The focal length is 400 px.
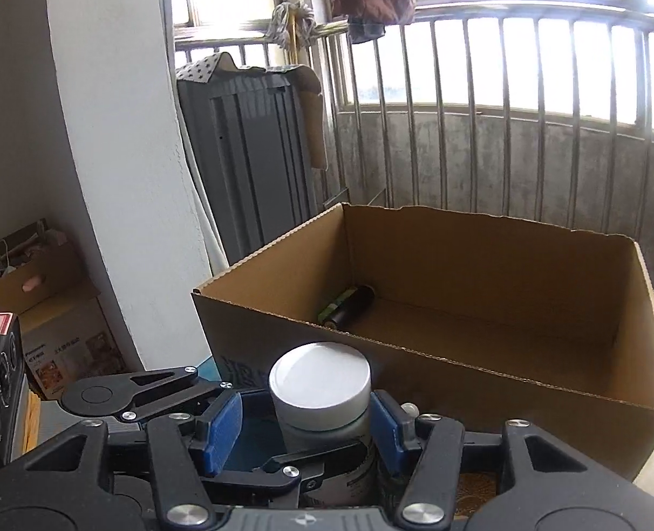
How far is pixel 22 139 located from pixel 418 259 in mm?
1226

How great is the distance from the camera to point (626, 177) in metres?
1.275

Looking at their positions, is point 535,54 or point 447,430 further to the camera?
point 535,54

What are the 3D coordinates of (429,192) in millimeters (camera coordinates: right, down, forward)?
(485, -351, 1861)

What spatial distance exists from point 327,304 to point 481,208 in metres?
1.552

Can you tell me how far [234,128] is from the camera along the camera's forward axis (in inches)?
42.18

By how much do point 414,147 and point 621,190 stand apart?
3.122ft

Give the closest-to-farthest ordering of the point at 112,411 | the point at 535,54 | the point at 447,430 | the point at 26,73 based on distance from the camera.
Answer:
the point at 447,430 < the point at 112,411 < the point at 26,73 < the point at 535,54

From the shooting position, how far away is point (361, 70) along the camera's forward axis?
1768mm

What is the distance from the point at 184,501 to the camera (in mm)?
56

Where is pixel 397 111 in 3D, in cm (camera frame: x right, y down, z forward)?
(32.7, -71.5, 176.9)

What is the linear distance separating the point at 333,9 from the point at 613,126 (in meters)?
1.123

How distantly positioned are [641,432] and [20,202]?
1450mm

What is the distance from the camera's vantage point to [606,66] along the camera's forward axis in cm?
113.9

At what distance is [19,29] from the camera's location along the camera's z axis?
664 millimetres

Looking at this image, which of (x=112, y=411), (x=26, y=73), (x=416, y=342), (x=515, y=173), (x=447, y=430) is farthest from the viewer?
(x=515, y=173)

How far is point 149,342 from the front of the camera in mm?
935

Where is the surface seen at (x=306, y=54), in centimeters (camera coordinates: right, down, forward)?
(-8.9, -102.7, 178.1)

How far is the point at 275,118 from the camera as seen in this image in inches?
46.61

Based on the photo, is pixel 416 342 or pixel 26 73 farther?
pixel 26 73

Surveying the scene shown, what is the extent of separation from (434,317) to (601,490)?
345mm

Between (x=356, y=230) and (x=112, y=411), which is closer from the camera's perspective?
(x=112, y=411)

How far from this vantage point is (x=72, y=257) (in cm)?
88.5
